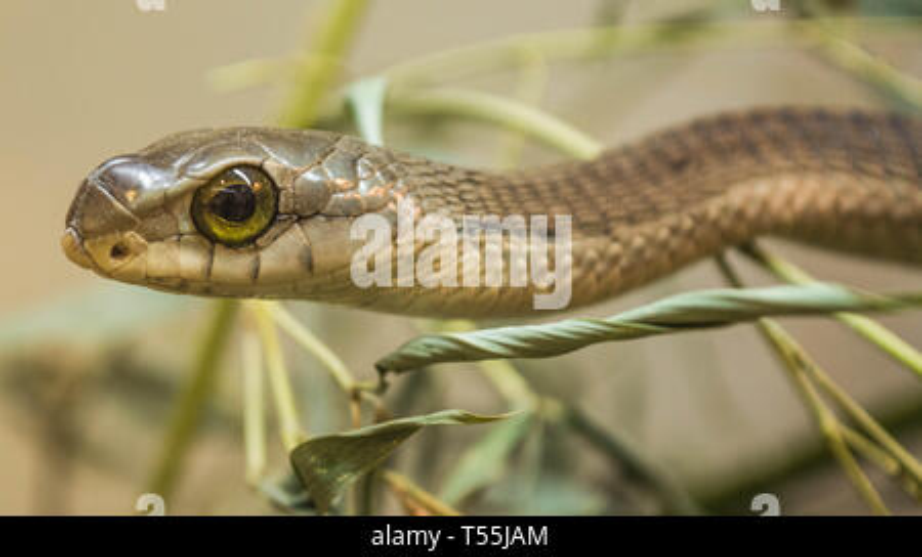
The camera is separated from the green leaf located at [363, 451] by 14.8 cm.
